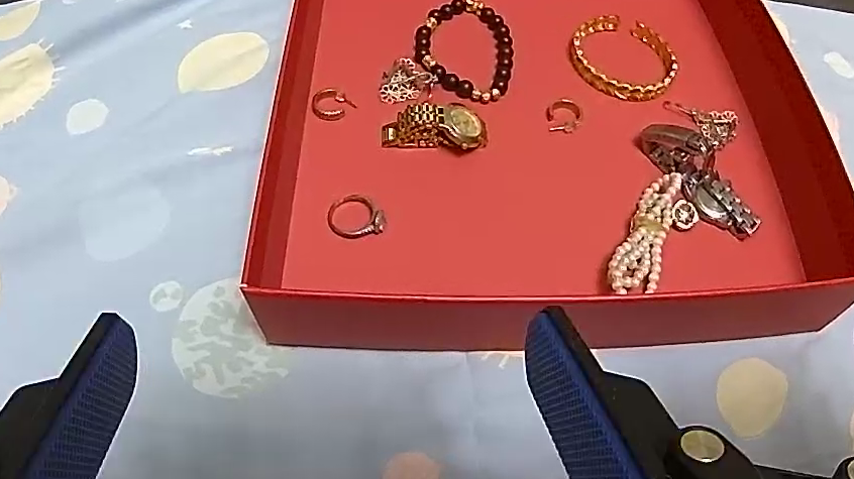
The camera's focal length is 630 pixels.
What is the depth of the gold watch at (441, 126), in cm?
28.8
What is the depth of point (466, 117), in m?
0.279
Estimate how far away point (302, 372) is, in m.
0.225
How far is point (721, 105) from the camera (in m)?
0.283
